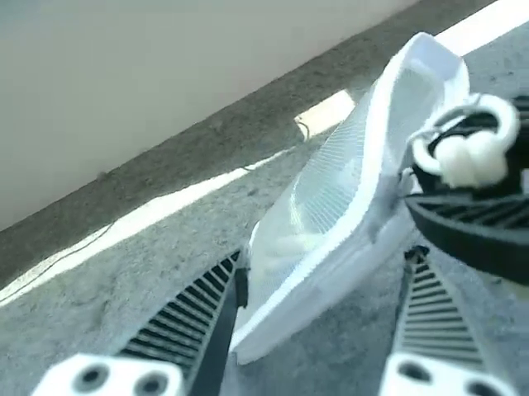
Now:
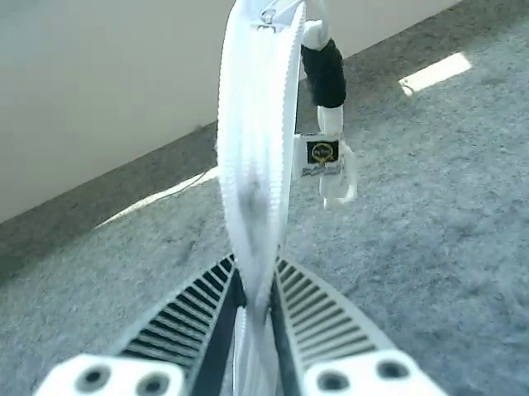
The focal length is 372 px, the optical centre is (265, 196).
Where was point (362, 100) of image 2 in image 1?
[265, 137]
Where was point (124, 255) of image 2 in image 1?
[28, 326]
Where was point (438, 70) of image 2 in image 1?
[328, 107]
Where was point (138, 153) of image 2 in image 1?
[35, 207]
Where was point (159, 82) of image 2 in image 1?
[53, 132]
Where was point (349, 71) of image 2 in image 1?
[250, 109]
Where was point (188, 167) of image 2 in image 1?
[94, 218]
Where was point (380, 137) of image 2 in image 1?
[283, 174]
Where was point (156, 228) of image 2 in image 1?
[63, 291]
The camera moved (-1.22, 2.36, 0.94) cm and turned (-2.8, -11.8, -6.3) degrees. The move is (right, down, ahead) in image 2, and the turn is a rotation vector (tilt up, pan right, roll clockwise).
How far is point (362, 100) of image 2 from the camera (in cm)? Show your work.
Match in image 1: (265, 137)
Lens distortion: small
Without the rotation = (265, 137) rotated by (2.8, 11.8, 6.3) degrees = (351, 121)
Parallax in y = 121 - 100 = 21 px
Pixels from centre = 121 - 196 = -75 px
Depth = (focal length * move down - pixels from centre * move ahead) / parallax = (372 * 2.36 - (-75) * 0.94) / 21 = (877.92 - (-70.5)) / 21 = 948.42 / 21 = 45.2 cm
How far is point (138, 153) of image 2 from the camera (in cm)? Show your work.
Match in image 1: (35, 207)
Lens distortion: small
Without the rotation = (35, 207) rotated by (2.8, 11.8, 6.3) degrees = (131, 170)
Parallax in y = 170 - 153 = 17 px
Pixels from centre = 170 - 196 = -26 px
Depth = (focal length * move down - pixels from centre * move ahead) / parallax = (372 * 2.36 - (-26) * 0.94) / 17 = (877.92 - (-24.44)) / 17 = 902.36 / 17 = 53.1 cm
